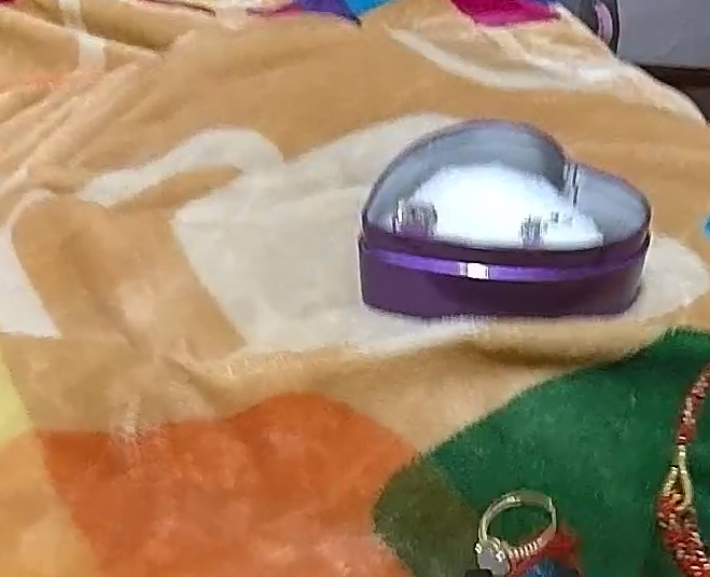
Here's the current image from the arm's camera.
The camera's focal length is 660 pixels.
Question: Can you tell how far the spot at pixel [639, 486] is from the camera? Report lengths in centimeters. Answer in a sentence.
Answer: The spot at pixel [639, 486] lies at roughly 15.8 centimeters from the camera.

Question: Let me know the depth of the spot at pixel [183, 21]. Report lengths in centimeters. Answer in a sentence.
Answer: As far as I can tell, the spot at pixel [183, 21] is 52.9 centimeters from the camera.

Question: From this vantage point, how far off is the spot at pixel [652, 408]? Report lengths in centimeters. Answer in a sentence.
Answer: The range from the camera to the spot at pixel [652, 408] is 17.8 centimeters.

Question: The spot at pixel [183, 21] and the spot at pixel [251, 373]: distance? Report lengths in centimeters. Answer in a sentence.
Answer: The distance separating the spot at pixel [183, 21] and the spot at pixel [251, 373] is roughly 44.0 centimeters.

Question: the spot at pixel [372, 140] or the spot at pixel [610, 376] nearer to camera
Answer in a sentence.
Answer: When the spot at pixel [372, 140] and the spot at pixel [610, 376] are compared by distance to the camera, the closer is the spot at pixel [610, 376].

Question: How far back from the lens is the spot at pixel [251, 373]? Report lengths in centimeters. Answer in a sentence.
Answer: The range from the camera to the spot at pixel [251, 373] is 19.3 centimeters.

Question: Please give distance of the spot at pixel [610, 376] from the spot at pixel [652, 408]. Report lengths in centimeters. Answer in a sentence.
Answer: The spot at pixel [610, 376] and the spot at pixel [652, 408] sit about 1.7 centimeters from each other.

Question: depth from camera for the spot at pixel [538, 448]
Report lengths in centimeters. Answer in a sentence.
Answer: As far as I can tell, the spot at pixel [538, 448] is 17.2 centimeters from the camera.

